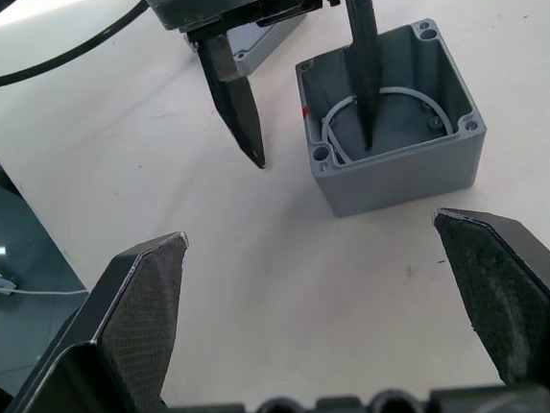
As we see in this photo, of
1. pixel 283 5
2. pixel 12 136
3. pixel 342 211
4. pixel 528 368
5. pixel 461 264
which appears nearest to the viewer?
pixel 528 368

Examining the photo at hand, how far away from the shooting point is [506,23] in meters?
0.224

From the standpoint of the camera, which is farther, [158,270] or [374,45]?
[374,45]

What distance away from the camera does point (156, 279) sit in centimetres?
8.4

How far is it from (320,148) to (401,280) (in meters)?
0.070

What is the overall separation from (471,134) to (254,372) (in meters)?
0.137

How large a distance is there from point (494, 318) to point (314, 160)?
9.9 cm

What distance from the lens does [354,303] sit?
6.69 inches

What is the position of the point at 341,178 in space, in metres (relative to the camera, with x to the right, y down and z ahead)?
(0.028, -0.012, 0.160)

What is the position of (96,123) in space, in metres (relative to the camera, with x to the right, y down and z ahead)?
(-0.143, -0.067, 0.300)

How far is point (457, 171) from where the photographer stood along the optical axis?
0.165m

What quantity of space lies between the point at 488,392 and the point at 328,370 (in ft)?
0.396

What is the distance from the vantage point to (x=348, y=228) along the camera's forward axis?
0.620ft

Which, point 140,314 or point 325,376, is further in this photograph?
point 325,376

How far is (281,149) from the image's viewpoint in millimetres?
226

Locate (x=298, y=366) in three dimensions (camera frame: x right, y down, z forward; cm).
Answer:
(1.1, 7.1, 16.5)

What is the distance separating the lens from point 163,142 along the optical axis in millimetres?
265

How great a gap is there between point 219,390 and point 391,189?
122 mm

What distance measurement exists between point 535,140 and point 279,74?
16.0 centimetres

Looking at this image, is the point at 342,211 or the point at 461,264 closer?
the point at 461,264

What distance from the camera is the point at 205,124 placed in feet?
0.852

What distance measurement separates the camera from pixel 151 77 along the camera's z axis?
309mm

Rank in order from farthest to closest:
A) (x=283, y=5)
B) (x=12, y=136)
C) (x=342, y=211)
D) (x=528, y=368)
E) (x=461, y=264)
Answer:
1. (x=12, y=136)
2. (x=342, y=211)
3. (x=283, y=5)
4. (x=461, y=264)
5. (x=528, y=368)
